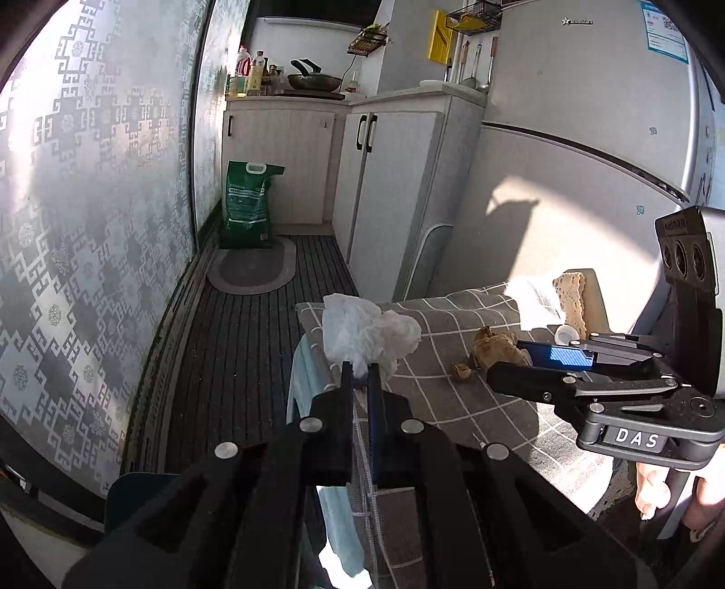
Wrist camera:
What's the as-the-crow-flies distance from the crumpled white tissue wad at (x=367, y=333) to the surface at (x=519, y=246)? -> Best guess: 36 cm.
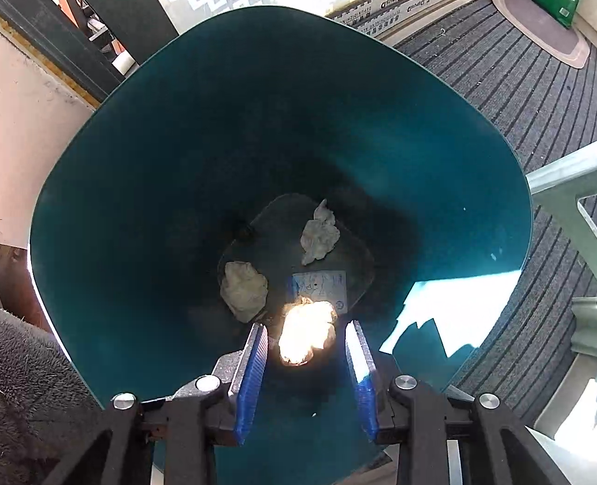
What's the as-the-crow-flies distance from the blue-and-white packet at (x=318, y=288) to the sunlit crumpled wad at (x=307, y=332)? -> Best guess: 19 cm.
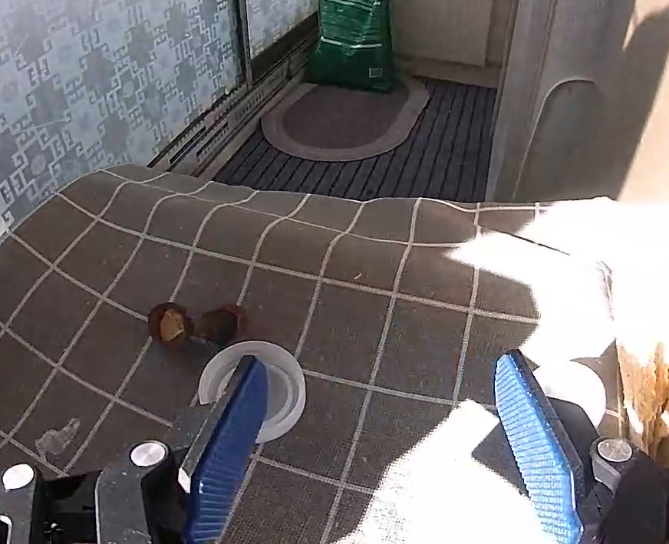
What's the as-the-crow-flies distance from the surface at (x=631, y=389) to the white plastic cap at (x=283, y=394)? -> Best guess: 13 cm.
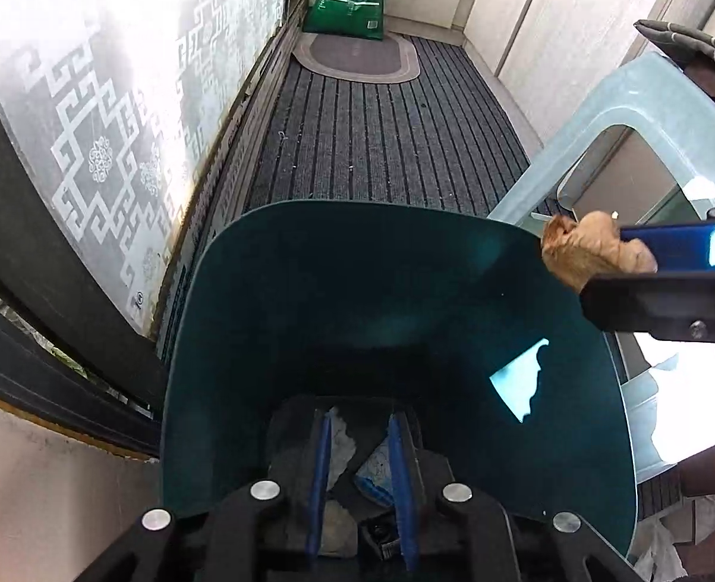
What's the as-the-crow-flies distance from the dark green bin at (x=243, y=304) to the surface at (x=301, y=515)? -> Best guess: 15 cm.
